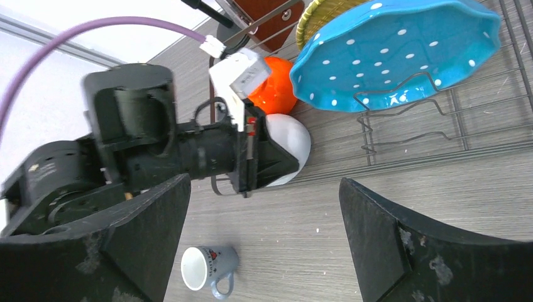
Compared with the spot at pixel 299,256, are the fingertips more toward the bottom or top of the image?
Top.
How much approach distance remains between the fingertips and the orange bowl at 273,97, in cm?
Approx. 25.9 centimeters.
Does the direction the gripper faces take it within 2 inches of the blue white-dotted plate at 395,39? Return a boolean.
False
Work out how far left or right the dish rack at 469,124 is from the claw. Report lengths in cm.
Right by 24.0 centimeters.
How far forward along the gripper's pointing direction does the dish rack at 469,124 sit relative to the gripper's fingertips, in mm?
Approx. 146 millimeters.
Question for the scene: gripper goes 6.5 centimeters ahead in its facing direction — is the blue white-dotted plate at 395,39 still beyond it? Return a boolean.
True
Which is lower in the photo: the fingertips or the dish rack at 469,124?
The fingertips.
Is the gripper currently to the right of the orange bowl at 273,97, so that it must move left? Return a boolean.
False
